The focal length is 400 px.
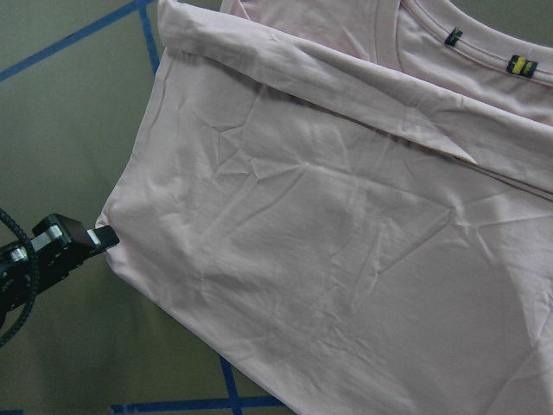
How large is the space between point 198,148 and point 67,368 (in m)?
0.303

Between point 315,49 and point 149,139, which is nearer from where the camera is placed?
point 315,49

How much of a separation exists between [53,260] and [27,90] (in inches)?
9.93

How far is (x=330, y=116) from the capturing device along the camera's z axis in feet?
1.079

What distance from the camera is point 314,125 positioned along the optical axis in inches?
13.13

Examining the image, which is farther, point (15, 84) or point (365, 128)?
point (15, 84)

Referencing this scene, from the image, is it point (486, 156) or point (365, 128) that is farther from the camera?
point (365, 128)

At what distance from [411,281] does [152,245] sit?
0.246m

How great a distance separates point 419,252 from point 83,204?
1.122 feet

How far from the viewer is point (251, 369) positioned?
0.372 metres

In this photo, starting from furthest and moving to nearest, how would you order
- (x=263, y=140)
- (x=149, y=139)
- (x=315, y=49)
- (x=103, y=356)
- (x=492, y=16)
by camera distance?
(x=103, y=356) → (x=149, y=139) → (x=263, y=140) → (x=315, y=49) → (x=492, y=16)

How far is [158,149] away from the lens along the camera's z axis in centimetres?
38.9

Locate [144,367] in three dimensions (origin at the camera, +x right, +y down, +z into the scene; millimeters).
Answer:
(-138, 167, 416)

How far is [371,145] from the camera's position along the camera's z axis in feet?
1.049

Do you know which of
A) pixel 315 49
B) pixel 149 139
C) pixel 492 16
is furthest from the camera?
pixel 149 139

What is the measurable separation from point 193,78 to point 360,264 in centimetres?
22.7

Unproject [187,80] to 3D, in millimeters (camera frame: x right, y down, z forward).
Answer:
(-85, -117, 374)

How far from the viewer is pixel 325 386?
0.349m

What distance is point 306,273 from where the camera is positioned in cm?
34.7

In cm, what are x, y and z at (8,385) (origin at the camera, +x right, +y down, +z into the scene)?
(-33.5, 22.3, 49.4)

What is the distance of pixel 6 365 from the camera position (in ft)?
1.614

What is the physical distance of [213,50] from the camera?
361mm

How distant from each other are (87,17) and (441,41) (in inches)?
13.47
